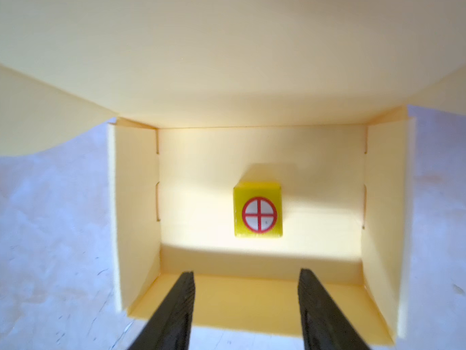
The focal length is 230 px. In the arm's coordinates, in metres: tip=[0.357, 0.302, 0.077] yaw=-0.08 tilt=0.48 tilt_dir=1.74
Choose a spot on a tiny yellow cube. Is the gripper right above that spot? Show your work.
Tiny yellow cube: at (256, 196)
Where the gripper would land: (253, 233)
Offset right in the image ~ 0.004 m
Offset up in the image ~ 0.028 m
Image right, in the arm's axes = (cos(yaw), sin(yaw)) = (cos(-0.08), sin(-0.08)) = (0.997, -0.080)
Image up, in the arm's axes = (-sin(yaw), cos(yaw)) = (0.080, 0.997)
Move = offset right * image right + offset up * image up = 0.004 * (0.997, -0.080) + 0.028 * (0.080, 0.997) = (0.006, 0.028) m
New position = tip + move = (0.357, 0.302) + (0.006, 0.028) = (0.363, 0.330) m
Length of the move = sqrt(0.006**2 + 0.028**2) = 0.029 m
Lined up (within 0.02 m)? 0.029 >= 0.02, so no
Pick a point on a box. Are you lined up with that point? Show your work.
Box: at (339, 169)
Where the gripper would land: (253, 233)
Offset right in the image ~ 0.057 m
Offset up in the image ~ 0.042 m
Image right, in the arm's axes = (cos(yaw), sin(yaw)) = (cos(-0.08), sin(-0.08)) = (0.997, -0.080)
Image up, in the arm's axes = (-sin(yaw), cos(yaw)) = (0.080, 0.997)
Move = offset right * image right + offset up * image up = 0.057 * (0.997, -0.080) + 0.042 * (0.080, 0.997) = (0.060, 0.037) m
New position = tip + move = (0.357, 0.302) + (0.060, 0.037) = (0.417, 0.339) m
Length of the move = sqrt(0.060**2 + 0.037**2) = 0.070 m
Lined up (within 0.02 m)? 0.070 >= 0.02, so no
